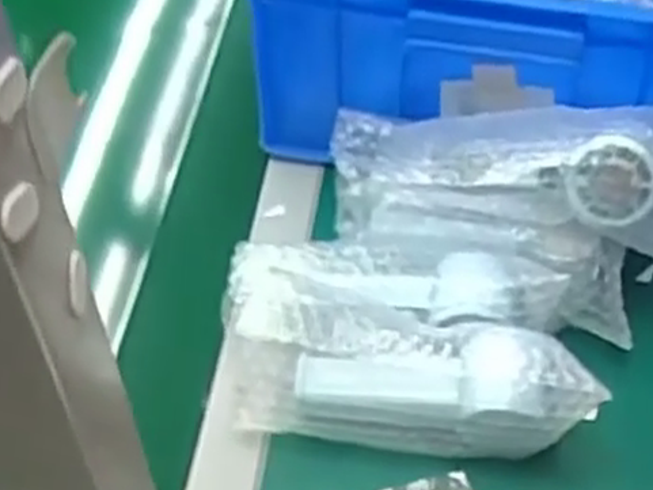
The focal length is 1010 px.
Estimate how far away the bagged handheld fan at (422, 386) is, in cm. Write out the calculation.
Endpoints: (239, 394), (609, 394)
Physical size ≈ 21.9 cm
Size in pixels = 609 - 239 = 370 px
Depth = focal length * physical size / size in pixels = 1010 * 21.9 / 370 = 59.8 cm
